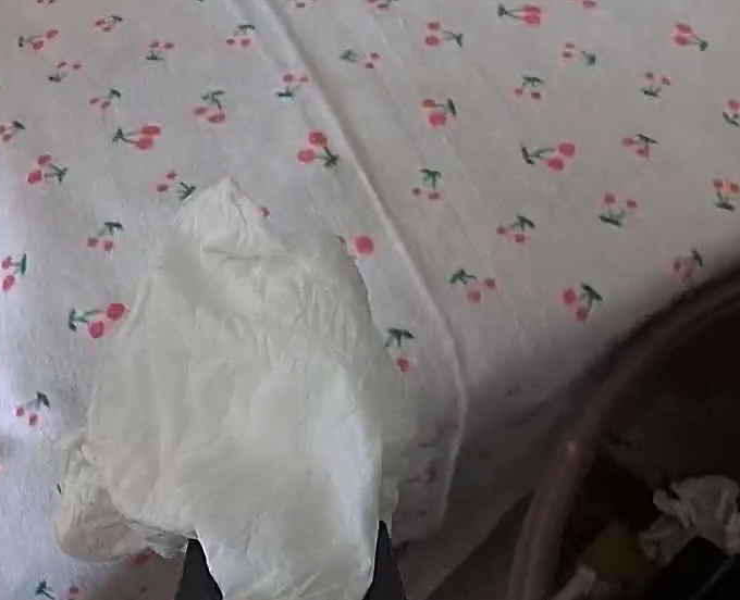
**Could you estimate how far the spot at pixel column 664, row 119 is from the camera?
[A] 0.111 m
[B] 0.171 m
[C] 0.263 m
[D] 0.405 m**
[C] 0.263 m

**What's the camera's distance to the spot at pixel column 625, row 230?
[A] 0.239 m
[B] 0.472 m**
[A] 0.239 m

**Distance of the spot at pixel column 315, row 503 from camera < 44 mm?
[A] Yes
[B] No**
[B] No

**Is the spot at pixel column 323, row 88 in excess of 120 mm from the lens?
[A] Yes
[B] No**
[A] Yes

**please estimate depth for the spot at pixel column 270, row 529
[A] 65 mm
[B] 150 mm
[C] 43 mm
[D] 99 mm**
[D] 99 mm

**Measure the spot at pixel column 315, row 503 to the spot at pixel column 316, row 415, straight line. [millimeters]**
12 mm.

